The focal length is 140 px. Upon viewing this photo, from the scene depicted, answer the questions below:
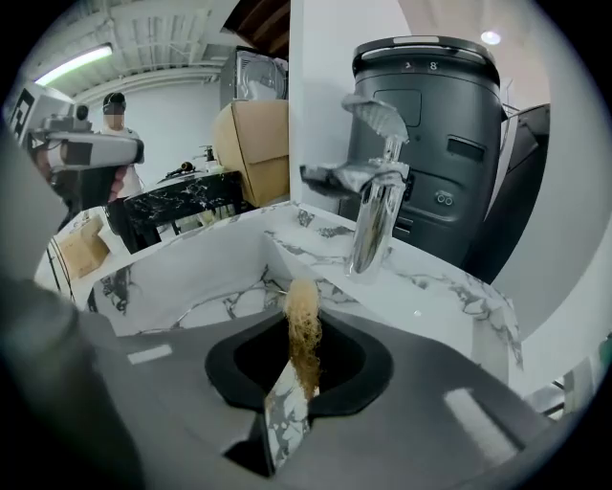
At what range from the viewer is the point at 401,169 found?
0.109m

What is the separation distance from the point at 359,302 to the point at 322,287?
5.8 cm

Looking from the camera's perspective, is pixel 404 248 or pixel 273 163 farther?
pixel 273 163

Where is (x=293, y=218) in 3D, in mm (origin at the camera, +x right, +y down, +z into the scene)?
(-29, -47, 325)

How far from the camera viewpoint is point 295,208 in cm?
31.1

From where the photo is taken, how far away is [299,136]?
0.525 metres

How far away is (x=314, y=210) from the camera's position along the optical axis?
291 mm

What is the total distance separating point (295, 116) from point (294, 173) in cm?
25.3

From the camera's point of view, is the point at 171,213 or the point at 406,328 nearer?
the point at 406,328

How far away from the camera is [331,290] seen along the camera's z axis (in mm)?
189

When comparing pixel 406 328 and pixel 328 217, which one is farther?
pixel 328 217

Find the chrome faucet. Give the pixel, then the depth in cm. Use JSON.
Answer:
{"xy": [378, 206], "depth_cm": 13.1}

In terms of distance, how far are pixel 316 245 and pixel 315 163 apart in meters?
0.529

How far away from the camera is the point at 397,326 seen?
0.420 ft

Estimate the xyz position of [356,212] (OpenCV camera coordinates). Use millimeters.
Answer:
(206, -108, 564)

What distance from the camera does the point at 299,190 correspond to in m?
0.657

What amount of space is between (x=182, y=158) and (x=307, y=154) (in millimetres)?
2813

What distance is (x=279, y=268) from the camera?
29.5cm
